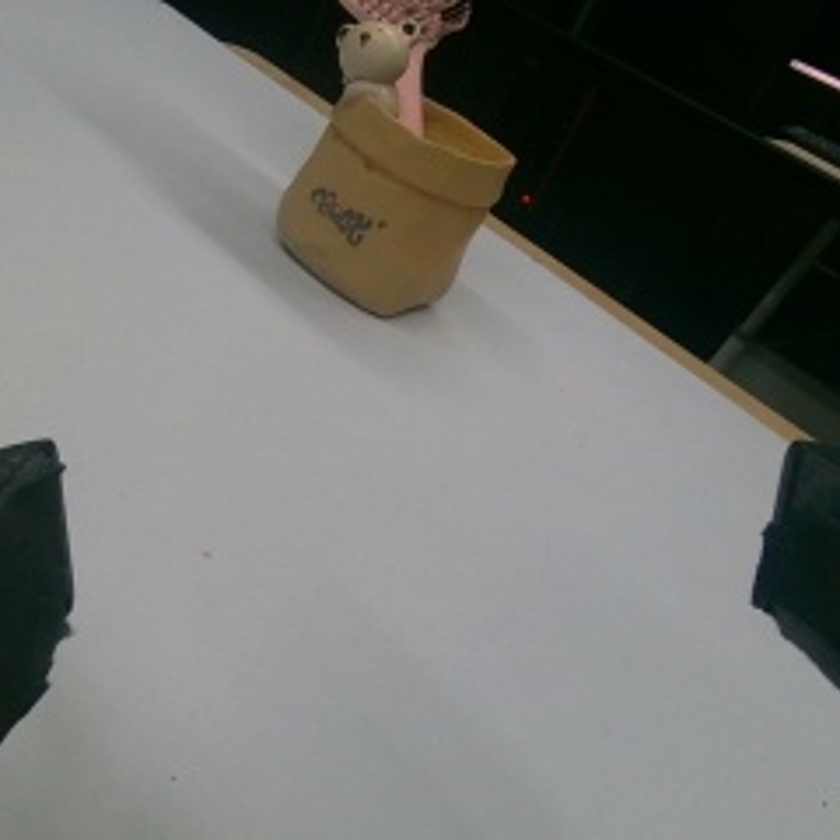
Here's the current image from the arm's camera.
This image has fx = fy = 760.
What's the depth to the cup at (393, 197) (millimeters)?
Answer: About 303mm.
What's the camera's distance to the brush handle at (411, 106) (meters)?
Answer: About 0.322m.
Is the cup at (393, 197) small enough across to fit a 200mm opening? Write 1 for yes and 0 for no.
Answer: 1
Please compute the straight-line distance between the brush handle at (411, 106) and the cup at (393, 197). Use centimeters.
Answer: About 4.9cm.
